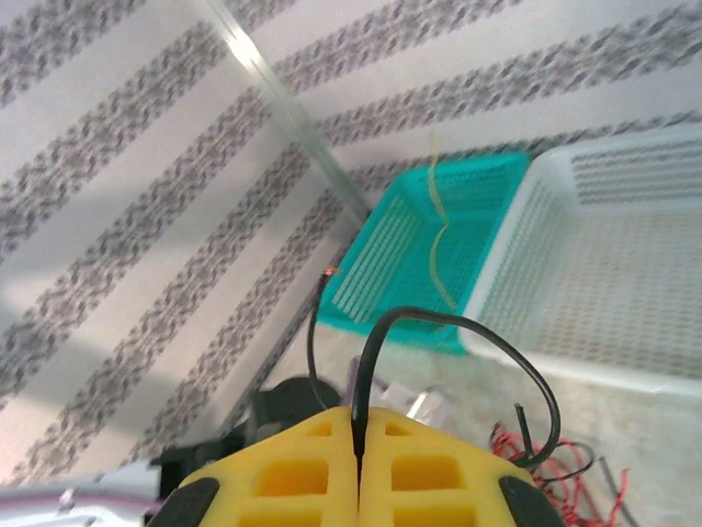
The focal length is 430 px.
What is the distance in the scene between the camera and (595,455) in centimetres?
43.8

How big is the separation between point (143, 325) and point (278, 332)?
0.908 feet

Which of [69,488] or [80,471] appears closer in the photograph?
[69,488]

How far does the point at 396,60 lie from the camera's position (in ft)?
2.246

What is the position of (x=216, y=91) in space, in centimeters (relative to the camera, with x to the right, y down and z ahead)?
(-24.7, -32.3, 78.7)

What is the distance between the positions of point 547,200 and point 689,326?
0.797 feet

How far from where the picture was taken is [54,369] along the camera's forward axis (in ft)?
2.091

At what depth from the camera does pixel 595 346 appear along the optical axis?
1.655 ft

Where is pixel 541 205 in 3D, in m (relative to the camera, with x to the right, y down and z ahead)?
(0.272, -0.089, 0.615)

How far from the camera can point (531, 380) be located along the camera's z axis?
0.529m

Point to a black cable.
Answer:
(480, 329)

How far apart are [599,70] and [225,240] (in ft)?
2.137

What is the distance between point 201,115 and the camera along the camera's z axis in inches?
30.29

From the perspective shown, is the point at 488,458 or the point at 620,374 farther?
the point at 620,374

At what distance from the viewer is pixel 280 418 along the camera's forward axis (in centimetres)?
30.6

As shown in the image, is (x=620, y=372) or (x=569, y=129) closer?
(x=620, y=372)

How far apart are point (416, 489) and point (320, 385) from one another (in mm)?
273

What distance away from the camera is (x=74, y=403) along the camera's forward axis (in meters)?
0.658
